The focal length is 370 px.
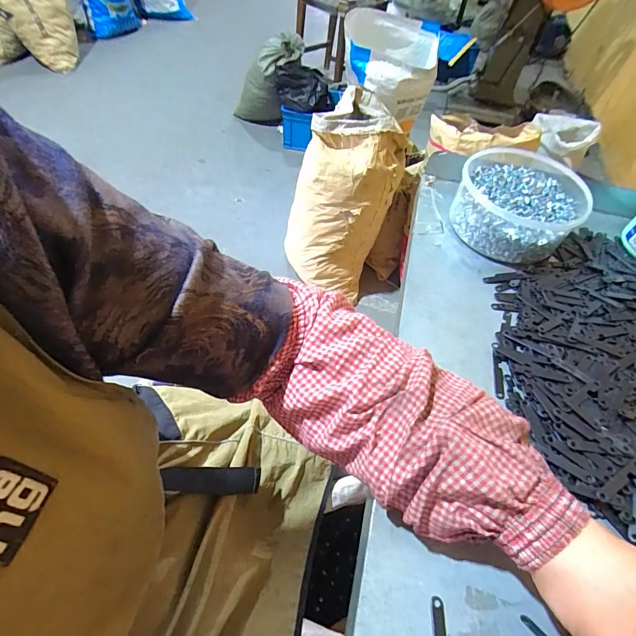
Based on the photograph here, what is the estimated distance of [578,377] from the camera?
343 mm

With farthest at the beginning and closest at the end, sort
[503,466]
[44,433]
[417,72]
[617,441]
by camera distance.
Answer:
[417,72], [617,441], [503,466], [44,433]

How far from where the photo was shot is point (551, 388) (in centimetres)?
33.7

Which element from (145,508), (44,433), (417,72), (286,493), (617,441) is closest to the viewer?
(44,433)

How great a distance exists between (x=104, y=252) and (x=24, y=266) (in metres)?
0.039

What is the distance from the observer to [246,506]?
1.674 ft

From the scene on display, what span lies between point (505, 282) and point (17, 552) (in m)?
0.473

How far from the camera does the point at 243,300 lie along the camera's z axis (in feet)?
0.817

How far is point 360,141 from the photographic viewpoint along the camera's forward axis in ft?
3.638

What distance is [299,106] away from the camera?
2016 mm

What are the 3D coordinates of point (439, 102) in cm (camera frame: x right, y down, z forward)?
(81.8, -144.9, 248.8)

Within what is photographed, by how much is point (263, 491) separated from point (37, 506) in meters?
0.378

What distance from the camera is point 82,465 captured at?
199mm

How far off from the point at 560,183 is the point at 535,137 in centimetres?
76.2

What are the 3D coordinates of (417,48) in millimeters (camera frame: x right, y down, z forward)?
(406, -1105, 1516)

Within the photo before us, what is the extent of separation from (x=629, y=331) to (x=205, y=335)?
426 millimetres

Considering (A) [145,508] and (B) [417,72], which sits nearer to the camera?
(A) [145,508]

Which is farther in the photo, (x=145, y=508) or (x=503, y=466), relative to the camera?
(x=145, y=508)

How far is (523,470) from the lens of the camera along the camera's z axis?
0.740 feet

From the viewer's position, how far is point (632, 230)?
18.84 inches

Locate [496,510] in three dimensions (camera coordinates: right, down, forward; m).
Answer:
(0.108, 0.116, 0.223)

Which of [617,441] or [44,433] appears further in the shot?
[617,441]

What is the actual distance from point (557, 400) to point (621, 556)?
0.482ft
